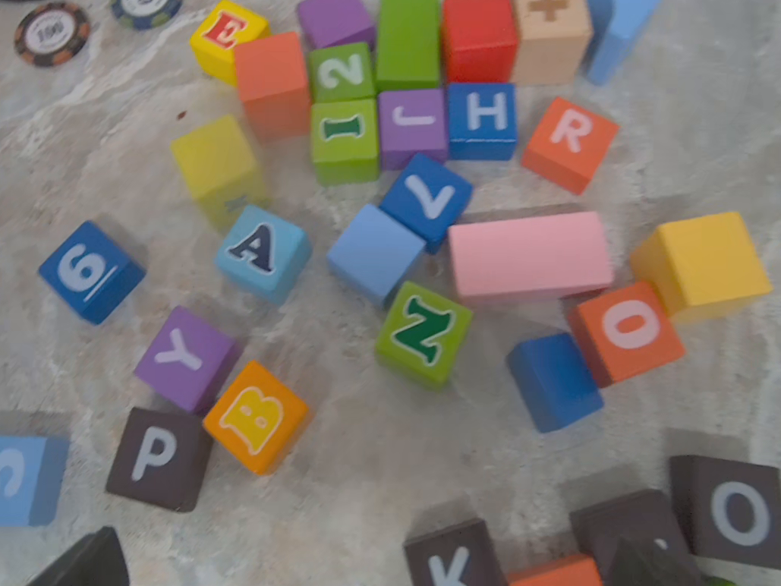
If the cube at <90, 269> started tipping sideways toward the plain pink block at <520, 260>, which side of the cube at <90, 269>, left or right as the camera sees it, would need a brace? -> Right.
Suppose someone mistakenly exchanged the positions of the plain pink block at <520, 260> and the cube at <90, 269>. Would the cube at <90, 269> end up on the left or right of the plain pink block at <520, 260> from this camera's view? -> Right.
